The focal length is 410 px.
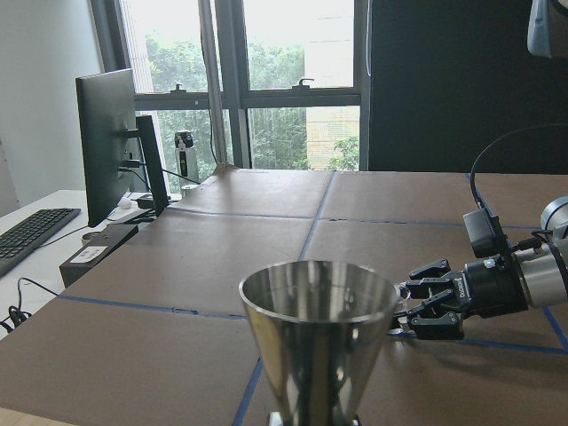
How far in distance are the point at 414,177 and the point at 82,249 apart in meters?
0.924

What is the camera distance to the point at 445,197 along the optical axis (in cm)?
107.7

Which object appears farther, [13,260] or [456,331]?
[13,260]

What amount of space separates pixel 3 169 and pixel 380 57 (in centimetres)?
180.3

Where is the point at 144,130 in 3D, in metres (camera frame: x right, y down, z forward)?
(-0.375, -0.228, 1.103)

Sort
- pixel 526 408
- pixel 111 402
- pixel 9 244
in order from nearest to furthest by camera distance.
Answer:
pixel 526 408 → pixel 111 402 → pixel 9 244

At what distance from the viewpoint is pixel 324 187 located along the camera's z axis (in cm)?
119.9

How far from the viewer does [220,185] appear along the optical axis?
1.261m

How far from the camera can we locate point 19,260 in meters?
1.060

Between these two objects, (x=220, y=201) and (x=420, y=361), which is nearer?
(x=420, y=361)

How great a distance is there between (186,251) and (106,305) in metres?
0.208

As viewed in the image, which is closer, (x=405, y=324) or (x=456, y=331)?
(x=456, y=331)

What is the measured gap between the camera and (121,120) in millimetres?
1064

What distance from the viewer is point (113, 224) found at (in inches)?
43.96

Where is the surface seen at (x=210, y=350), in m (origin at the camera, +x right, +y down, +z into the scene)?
(-0.103, 0.189, 0.578)

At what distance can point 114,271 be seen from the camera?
2.619ft

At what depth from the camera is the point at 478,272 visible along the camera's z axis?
50.0 cm

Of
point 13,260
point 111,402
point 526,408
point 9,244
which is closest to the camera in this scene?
point 526,408

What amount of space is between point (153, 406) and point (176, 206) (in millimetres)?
681

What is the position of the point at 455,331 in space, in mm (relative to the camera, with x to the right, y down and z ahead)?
(205, 139, 493)

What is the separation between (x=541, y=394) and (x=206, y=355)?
0.417m

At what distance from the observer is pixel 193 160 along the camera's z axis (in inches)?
55.08

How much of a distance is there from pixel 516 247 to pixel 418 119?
118.1 cm
